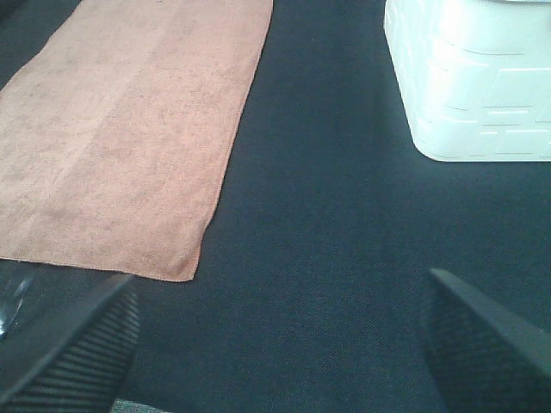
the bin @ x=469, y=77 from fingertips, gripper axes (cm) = 16 right, 3 up, 25 forward
